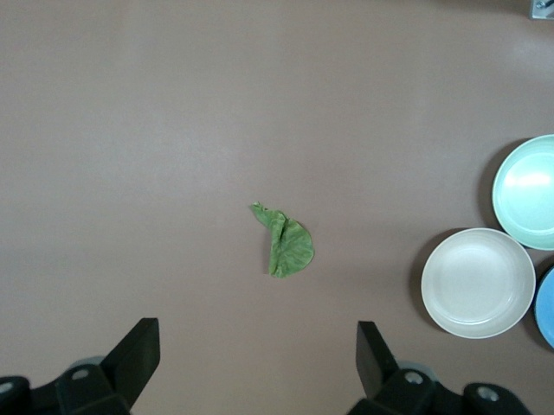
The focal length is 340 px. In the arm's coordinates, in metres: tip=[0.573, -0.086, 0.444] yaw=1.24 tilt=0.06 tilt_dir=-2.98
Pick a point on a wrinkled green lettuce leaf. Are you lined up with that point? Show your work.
Wrinkled green lettuce leaf: pixel (291, 254)
Going straight down, the gripper lands at: (281, 236)
Offset right in the image ≈ 0.017 m
Offset up in the image ≈ -0.033 m
Image right, in the arm's axes = (cos(yaw), sin(yaw)) = (cos(1.24), sin(1.24)) = (0.325, 0.946)
Image up, in the arm's axes = (-sin(yaw), cos(yaw)) = (-0.946, 0.325)
Move = offset right × image right + offset up × image up = 0.017 × (0.325, 0.946) + (-0.033) × (-0.946, 0.325) = (0.037, 0.005) m
New position = tip + move = (0.573, -0.086) + (0.037, 0.005) = (0.610, -0.081) m
Distance to move = √(0.037² + 0.005²) = 0.037 m
Lined up (within 0.02 m)? 0.037 ≥ 0.02, so no
